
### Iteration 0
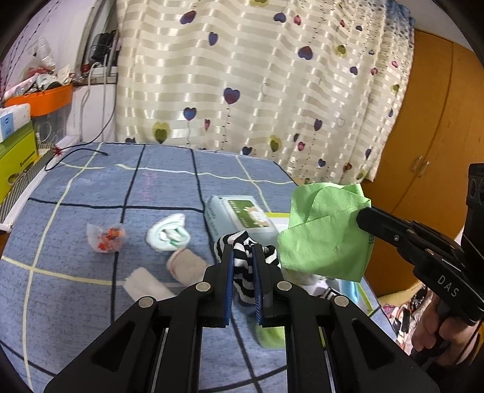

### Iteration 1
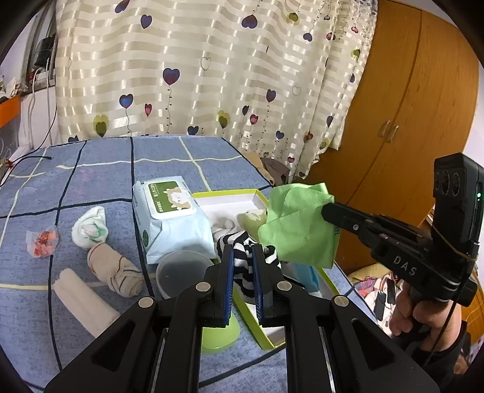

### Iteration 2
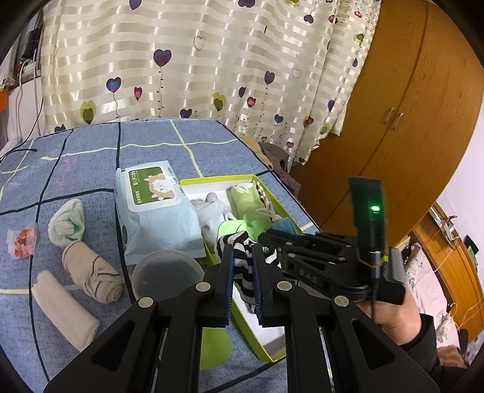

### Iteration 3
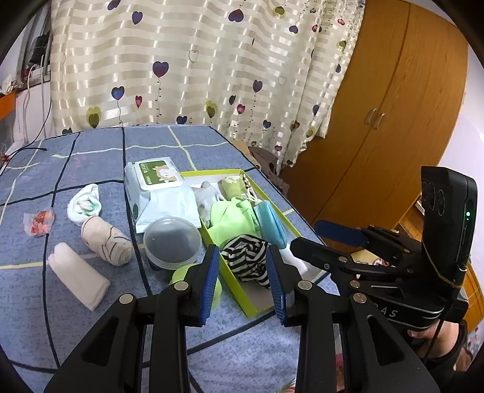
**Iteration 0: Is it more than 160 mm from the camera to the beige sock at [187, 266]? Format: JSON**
{"answer": true}

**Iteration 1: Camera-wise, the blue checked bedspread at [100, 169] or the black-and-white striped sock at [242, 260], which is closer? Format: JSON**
{"answer": "black-and-white striped sock"}

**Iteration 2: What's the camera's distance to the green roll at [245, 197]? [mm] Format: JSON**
{"answer_mm": 311}

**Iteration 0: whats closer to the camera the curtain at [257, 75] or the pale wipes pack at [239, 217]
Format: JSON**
{"answer": "pale wipes pack"}

